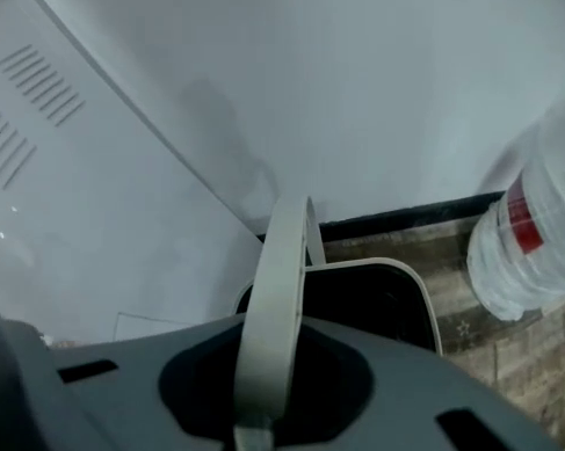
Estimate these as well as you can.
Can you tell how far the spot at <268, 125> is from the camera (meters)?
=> Depth: 0.212 meters.
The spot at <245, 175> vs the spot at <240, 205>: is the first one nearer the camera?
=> yes
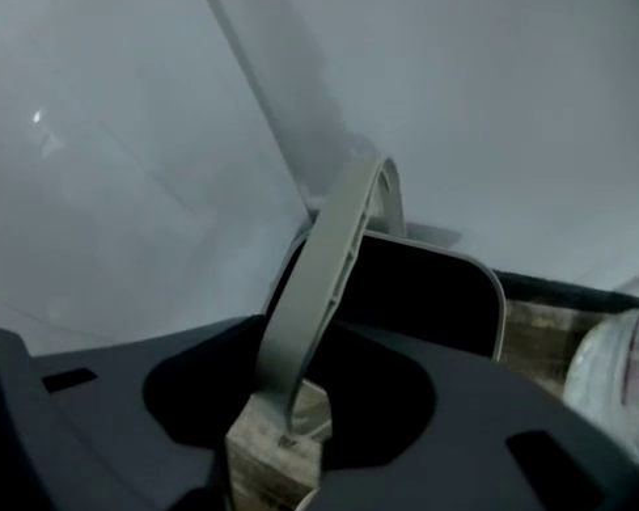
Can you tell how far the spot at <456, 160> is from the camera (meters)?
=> Depth: 0.131 meters.
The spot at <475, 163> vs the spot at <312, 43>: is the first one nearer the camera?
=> no
